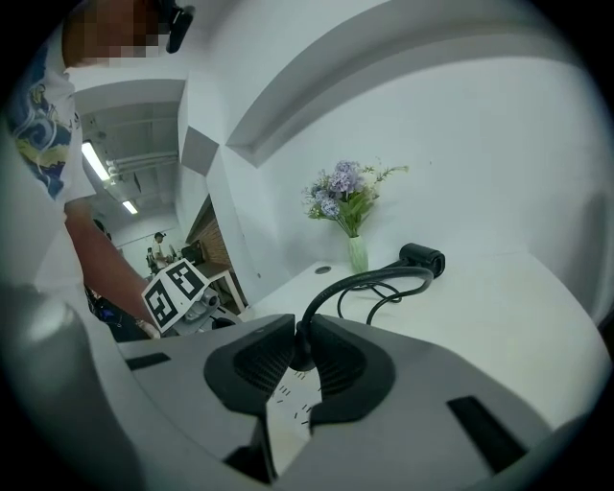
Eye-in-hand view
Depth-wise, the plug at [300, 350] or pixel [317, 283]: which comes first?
the plug at [300, 350]
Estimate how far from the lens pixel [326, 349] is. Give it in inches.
3.3 in
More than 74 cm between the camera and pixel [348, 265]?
no
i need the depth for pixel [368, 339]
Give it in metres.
0.066 m
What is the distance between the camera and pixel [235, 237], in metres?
0.797 m
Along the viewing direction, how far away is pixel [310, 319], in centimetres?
10.1 cm
